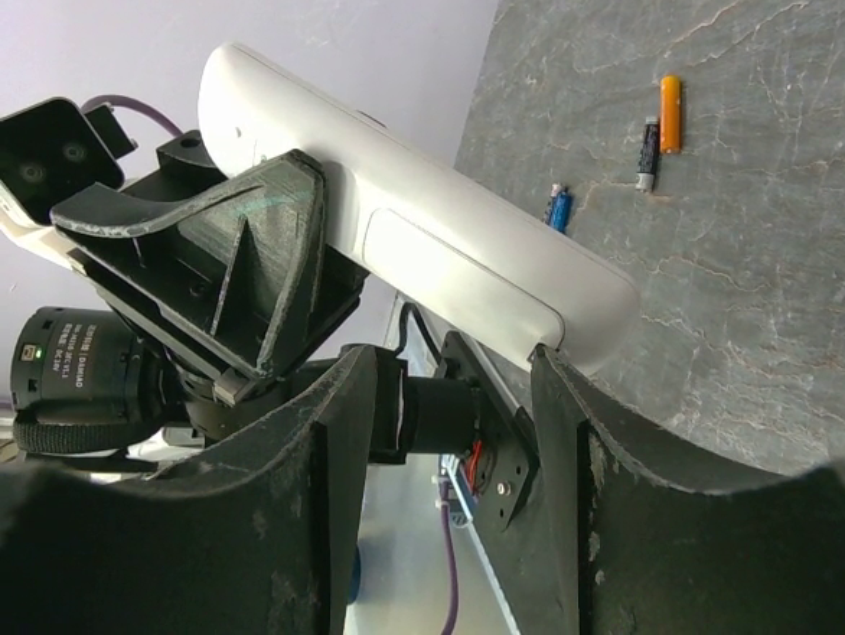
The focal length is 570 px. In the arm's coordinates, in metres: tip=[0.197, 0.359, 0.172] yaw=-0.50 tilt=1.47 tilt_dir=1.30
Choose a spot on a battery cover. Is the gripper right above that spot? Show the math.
Battery cover: at (433, 253)
Spot straight below the gripper: (843, 408)
Gap right in the image ≈ 0.008 m (measured parallel to the ground, though from here the point appears left of the landing spot)
Gap up in the image ≈ 0.026 m
Image right, in the arm's axes = (cos(yaw), sin(yaw)) = (cos(-0.50), sin(-0.50)) = (0.878, -0.479)
Image up, in the arm's axes = (-sin(yaw), cos(yaw)) = (0.479, 0.878)
Move = gap right · image right + gap up · image up = 0.008 · (0.878, -0.479) + 0.026 · (0.479, 0.878) = (0.019, 0.019) m
New position = tip + move = (0.197, 0.359) + (0.019, 0.019) = (0.216, 0.378) m
Length of the move = √(0.019² + 0.019²) = 0.027 m
Lined up (within 0.02 m)? 0.027 ≥ 0.02, so no
